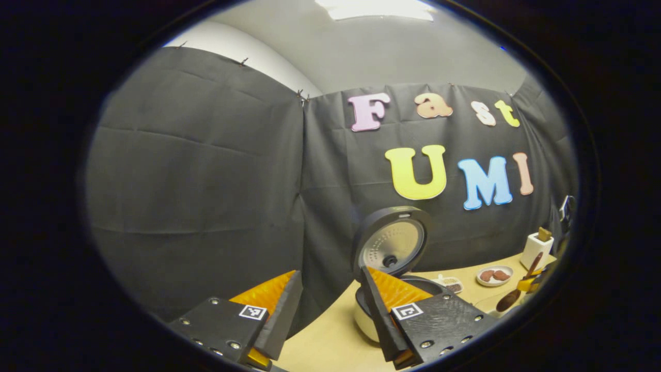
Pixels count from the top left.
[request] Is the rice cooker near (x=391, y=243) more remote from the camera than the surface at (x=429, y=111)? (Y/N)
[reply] N
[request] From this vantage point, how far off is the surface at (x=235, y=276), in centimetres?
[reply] Roughly 53.2 cm from the viewpoint.
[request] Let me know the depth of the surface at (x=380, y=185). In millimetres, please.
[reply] Close to 861 mm.
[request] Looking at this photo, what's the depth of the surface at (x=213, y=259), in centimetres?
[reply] Depth: 48.0 cm.
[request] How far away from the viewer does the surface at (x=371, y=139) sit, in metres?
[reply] 0.943 m or so.
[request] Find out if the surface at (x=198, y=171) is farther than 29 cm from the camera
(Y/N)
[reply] Y
